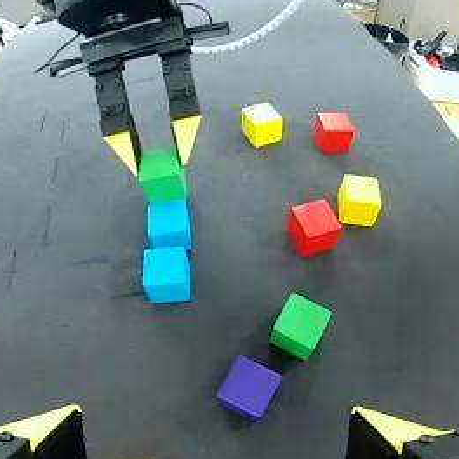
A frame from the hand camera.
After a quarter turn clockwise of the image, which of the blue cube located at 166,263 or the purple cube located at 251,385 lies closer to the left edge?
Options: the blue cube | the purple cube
the purple cube
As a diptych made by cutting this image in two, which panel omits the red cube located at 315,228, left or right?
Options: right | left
left
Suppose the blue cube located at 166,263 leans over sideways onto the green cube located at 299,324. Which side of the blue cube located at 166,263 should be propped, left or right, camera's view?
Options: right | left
right
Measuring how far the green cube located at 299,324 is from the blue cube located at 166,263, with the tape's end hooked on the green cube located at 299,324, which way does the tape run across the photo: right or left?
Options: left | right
left
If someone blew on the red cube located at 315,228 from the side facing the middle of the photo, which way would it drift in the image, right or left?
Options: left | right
right
